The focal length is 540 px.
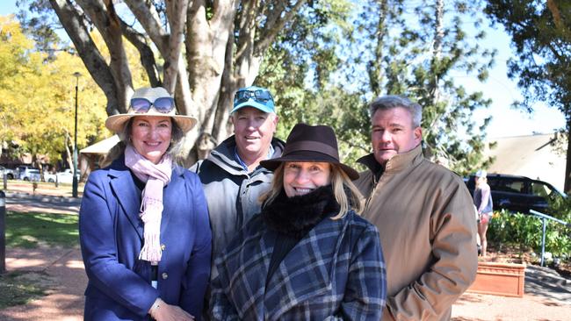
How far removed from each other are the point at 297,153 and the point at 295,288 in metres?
0.62

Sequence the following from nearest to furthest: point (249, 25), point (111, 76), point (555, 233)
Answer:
point (111, 76)
point (249, 25)
point (555, 233)

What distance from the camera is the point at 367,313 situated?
2.22m

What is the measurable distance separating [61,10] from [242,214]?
212 inches

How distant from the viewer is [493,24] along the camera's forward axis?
1988 centimetres

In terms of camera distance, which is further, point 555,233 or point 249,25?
point 555,233

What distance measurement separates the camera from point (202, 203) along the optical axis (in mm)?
2998

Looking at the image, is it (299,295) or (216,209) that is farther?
(216,209)

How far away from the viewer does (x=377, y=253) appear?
228 centimetres

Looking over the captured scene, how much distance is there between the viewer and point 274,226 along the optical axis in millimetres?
2467

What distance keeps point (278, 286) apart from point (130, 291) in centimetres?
78

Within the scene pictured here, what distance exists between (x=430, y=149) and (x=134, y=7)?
1832 centimetres

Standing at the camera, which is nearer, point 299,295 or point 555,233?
point 299,295

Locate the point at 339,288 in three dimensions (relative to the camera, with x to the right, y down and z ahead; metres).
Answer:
(0.23, 0.54, 2.28)

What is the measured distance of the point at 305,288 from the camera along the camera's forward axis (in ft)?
7.49

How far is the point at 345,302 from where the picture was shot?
2.28m

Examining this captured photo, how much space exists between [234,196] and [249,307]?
921 mm

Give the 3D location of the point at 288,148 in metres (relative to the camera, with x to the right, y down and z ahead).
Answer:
(0.01, -0.06, 2.61)

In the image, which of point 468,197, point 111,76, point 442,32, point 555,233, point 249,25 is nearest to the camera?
point 468,197

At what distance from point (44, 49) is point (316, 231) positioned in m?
36.1

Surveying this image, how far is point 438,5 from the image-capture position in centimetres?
2381

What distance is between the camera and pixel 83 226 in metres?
2.70

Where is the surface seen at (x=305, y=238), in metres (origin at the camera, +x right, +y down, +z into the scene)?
(0.09, 0.34, 2.37)
